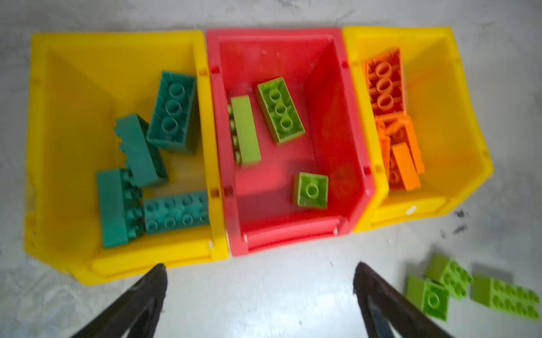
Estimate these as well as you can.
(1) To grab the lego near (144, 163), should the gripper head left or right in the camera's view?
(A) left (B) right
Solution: A
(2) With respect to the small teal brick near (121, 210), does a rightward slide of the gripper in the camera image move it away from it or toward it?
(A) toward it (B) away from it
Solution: B
